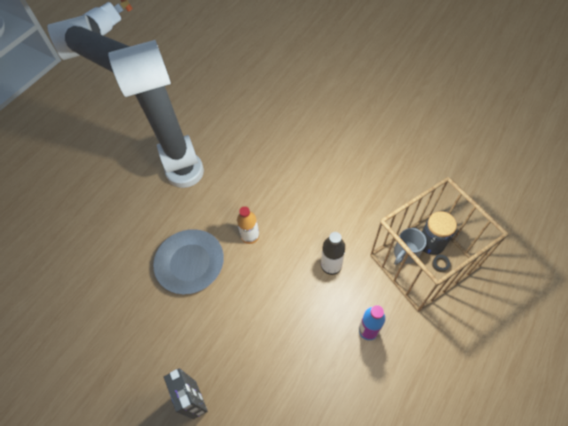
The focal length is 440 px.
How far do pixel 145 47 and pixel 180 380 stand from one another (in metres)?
0.729

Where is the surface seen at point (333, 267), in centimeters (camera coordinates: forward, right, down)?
(124.1, 13.8, 15.3)

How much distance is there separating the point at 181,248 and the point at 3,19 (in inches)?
42.80

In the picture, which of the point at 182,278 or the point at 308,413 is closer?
the point at 308,413

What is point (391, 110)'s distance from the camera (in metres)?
1.594

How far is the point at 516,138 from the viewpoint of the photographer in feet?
4.956

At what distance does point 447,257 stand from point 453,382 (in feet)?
1.116

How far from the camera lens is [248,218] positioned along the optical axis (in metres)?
1.242

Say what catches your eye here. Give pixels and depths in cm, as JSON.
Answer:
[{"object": "plate", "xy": [188, 261], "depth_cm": 132.6}, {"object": "box", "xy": [185, 394], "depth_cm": 97.4}, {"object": "bottle", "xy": [372, 322], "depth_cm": 108.0}]

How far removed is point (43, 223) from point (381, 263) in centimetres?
106.5

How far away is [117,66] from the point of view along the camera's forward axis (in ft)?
3.023

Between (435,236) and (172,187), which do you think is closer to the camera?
(435,236)

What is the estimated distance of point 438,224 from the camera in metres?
1.212

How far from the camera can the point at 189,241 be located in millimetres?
1355

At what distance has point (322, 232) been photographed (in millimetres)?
1361

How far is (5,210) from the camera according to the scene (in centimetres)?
144.6

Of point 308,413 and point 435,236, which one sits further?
point 435,236

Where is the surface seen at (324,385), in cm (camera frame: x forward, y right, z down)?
(114.1, 10.4, 44.5)
